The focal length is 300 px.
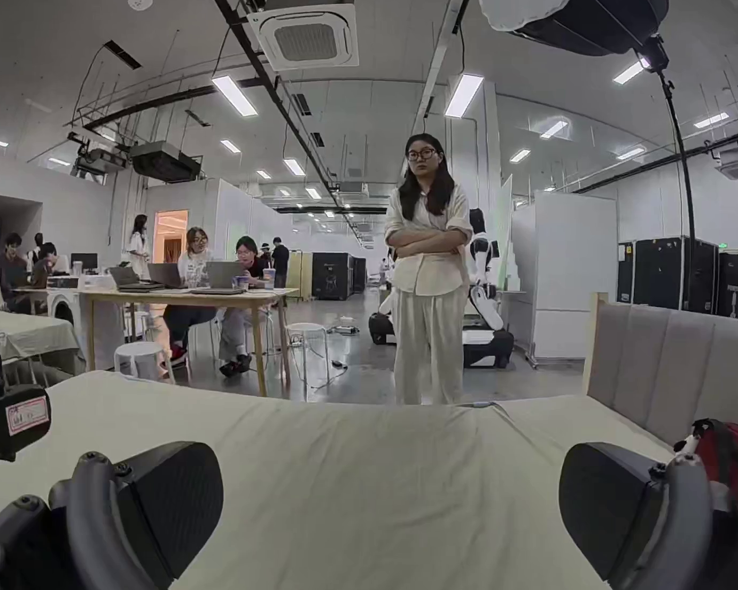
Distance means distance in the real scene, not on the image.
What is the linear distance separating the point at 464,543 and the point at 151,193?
27.530 ft

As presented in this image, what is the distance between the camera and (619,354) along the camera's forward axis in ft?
2.381

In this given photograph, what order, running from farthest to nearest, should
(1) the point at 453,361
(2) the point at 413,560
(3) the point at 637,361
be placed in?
(1) the point at 453,361 > (3) the point at 637,361 > (2) the point at 413,560

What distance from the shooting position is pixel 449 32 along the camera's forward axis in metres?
2.976

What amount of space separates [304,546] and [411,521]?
18.5cm

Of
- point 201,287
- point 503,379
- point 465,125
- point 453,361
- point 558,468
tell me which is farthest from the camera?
point 465,125

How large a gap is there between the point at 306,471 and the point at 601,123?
8600mm

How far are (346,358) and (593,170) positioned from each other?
24.208 ft

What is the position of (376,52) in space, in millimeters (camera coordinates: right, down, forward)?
(41, -4165, 4148)

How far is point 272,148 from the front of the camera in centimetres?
682.2

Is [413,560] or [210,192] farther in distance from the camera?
[210,192]

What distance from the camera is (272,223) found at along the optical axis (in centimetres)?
793.9

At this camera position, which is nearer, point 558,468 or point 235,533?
point 235,533

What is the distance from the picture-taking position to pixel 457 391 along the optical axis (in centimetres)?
138.1

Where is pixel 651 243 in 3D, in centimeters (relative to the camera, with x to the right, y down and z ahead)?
(361.1, -67.6, 272.8)

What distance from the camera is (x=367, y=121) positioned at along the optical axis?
20.612 feet

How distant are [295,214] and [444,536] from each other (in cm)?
834.7

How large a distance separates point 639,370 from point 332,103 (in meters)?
6.963

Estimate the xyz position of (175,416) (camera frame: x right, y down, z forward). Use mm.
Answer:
(-564, 345, 725)

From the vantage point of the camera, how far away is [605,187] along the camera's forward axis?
594.0 centimetres

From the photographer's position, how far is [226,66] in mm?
3556

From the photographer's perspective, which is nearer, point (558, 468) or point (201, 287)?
point (558, 468)

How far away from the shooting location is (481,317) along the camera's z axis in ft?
9.868
